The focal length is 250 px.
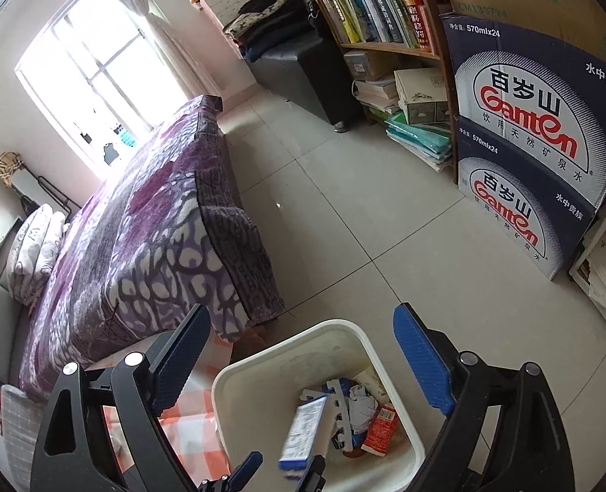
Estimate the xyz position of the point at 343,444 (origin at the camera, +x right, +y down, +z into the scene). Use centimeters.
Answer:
(7.0, 34.8, 34.1)

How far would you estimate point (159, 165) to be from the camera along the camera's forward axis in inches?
26.16

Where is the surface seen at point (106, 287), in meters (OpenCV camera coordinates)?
(-0.412, 0.091, 0.411)

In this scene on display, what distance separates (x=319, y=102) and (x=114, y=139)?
3.420 m

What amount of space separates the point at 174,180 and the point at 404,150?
0.704 metres

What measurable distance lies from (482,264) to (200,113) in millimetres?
1115

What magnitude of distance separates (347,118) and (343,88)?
0.131 meters

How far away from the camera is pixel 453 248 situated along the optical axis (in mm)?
522

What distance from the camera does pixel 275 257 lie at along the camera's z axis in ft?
2.446

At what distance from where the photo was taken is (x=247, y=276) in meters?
0.436

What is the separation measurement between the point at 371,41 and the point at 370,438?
97.4 centimetres

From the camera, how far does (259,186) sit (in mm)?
998

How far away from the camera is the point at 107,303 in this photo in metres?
0.404

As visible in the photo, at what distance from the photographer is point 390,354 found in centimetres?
46.4

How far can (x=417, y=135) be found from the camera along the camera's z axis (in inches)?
22.66

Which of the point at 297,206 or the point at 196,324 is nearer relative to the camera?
the point at 196,324

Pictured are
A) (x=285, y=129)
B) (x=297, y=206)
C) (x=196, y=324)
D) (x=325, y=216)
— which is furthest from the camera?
(x=285, y=129)

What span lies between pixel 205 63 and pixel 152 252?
6.605ft

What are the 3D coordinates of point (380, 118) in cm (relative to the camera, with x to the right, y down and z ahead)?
(28.7, -46.6, 82.0)

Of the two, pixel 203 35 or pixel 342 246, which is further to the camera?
pixel 203 35

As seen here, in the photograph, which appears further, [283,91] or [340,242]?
[283,91]

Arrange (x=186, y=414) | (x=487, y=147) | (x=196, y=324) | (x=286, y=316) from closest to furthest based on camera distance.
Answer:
(x=196, y=324) → (x=186, y=414) → (x=487, y=147) → (x=286, y=316)

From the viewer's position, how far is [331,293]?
1.978 feet
